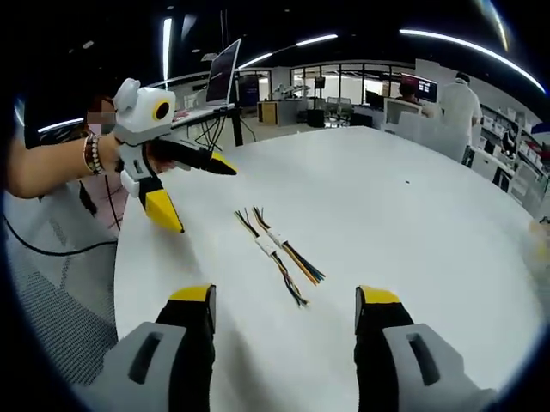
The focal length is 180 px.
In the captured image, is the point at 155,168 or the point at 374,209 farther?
the point at 374,209

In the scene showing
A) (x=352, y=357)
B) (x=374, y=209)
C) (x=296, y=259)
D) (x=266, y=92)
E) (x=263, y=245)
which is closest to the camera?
(x=352, y=357)

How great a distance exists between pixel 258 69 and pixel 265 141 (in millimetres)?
6288

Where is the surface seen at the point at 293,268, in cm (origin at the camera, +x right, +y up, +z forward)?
(1.3, -6.8, 20.0)

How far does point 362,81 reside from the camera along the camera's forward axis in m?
4.10

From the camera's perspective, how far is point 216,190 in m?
0.36

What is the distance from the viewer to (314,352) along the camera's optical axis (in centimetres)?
12.0

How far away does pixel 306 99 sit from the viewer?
15.277 ft

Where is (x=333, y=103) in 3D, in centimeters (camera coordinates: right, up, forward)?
(153.3, 316.3, 461.8)

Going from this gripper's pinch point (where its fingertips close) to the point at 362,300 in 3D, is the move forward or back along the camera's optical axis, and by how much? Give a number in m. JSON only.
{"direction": "back", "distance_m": 0.043}

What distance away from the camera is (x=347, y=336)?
0.422ft

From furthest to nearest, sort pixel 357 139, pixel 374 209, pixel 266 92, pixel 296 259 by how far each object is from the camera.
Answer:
pixel 266 92, pixel 357 139, pixel 374 209, pixel 296 259

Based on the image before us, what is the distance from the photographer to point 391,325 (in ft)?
0.19

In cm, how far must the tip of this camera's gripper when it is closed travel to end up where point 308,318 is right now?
5.5

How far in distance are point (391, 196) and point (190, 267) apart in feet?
1.18

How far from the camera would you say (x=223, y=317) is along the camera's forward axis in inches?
5.93

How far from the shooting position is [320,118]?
14.477 feet

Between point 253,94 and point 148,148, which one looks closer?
point 148,148

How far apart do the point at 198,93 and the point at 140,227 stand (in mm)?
6056

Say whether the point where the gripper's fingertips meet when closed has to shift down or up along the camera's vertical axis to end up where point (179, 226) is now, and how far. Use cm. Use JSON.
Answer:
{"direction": "up", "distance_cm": 4.1}

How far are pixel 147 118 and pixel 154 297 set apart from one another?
8.26 inches

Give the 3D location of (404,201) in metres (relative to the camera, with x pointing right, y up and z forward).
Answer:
(0.239, 0.015, 0.296)

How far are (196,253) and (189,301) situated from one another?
6.05 inches

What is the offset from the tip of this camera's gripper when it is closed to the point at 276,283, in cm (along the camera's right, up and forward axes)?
(-1.7, -2.5, 5.6)

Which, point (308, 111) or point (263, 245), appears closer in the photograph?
point (263, 245)

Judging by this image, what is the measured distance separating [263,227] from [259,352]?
0.17 meters

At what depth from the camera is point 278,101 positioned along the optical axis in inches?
168.31
